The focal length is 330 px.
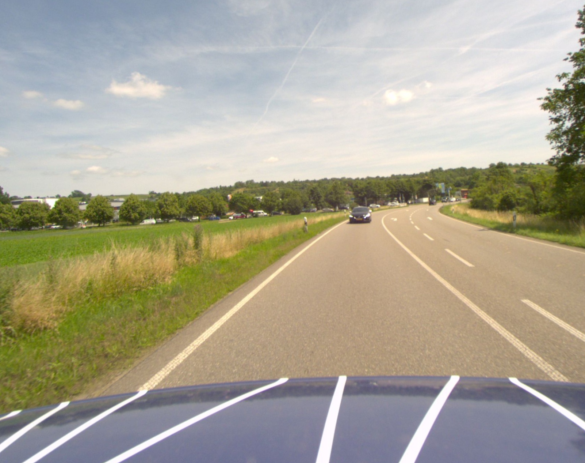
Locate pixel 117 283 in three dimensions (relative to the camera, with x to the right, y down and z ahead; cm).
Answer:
(-290, 87, 632)

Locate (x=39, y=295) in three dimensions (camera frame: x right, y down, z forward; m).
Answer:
(-4.28, 1.08, 6.62)

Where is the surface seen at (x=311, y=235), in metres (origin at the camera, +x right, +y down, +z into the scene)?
(1.16, 0.18, 17.59)

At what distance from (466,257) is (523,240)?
214 inches

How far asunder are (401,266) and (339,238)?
8409mm

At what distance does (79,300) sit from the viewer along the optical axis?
6.15 m

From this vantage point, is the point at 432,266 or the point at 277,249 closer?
the point at 432,266

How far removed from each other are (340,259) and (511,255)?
5.21 m

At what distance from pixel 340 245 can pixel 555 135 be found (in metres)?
17.0

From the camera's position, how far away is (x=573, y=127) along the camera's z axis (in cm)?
1635

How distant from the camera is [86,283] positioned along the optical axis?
263 inches

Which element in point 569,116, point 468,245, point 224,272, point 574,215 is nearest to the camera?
point 224,272

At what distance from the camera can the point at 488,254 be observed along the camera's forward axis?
9592 millimetres

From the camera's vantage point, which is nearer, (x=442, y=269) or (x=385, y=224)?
(x=442, y=269)

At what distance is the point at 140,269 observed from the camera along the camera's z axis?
7154 millimetres

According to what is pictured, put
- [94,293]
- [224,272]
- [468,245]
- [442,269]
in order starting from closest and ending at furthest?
[94,293]
[442,269]
[224,272]
[468,245]

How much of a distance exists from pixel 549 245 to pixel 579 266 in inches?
170

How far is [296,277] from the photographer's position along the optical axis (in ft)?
26.5

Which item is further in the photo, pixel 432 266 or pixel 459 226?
pixel 459 226

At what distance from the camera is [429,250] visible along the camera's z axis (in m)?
11.1

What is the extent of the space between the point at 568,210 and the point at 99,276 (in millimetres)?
28459

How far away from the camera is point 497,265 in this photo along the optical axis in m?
8.10

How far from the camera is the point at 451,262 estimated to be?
28.7 feet
